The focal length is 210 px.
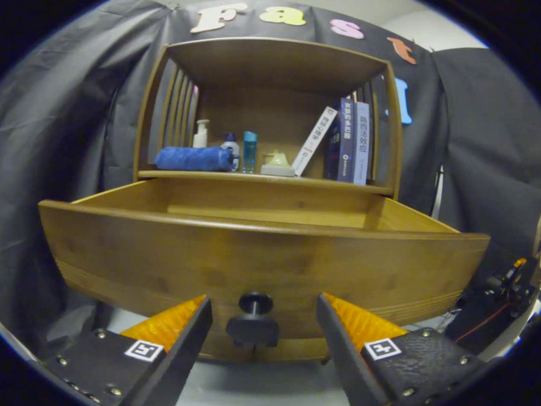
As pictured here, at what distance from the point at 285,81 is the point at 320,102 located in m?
0.168

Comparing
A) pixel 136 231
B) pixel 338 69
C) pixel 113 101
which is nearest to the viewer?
pixel 136 231

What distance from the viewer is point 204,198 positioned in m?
0.478

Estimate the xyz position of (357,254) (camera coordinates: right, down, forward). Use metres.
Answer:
(0.064, 0.043, 0.140)

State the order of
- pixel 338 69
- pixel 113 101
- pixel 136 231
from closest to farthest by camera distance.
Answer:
pixel 136 231 → pixel 338 69 → pixel 113 101

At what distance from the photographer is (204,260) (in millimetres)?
140

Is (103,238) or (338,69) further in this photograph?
(338,69)

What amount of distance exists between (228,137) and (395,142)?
48.3 centimetres

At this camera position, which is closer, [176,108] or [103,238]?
[103,238]

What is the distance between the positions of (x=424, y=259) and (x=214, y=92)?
2.678 ft

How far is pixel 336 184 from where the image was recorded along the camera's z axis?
390 millimetres

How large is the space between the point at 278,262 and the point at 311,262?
0.024 meters

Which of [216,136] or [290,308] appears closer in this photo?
[290,308]

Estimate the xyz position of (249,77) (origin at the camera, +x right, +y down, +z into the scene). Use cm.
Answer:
(-6.6, -47.8, 57.6)

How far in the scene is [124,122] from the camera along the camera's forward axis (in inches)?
24.58

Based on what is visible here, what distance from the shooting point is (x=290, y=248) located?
138mm

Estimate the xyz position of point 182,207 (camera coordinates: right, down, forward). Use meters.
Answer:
(-0.216, 0.010, 0.484)

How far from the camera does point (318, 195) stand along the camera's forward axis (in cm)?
47.4

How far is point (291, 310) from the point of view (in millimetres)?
148

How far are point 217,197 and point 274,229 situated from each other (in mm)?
366

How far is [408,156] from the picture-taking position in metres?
0.789

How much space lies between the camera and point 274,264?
14.1 centimetres

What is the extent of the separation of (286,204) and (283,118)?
1.346 feet
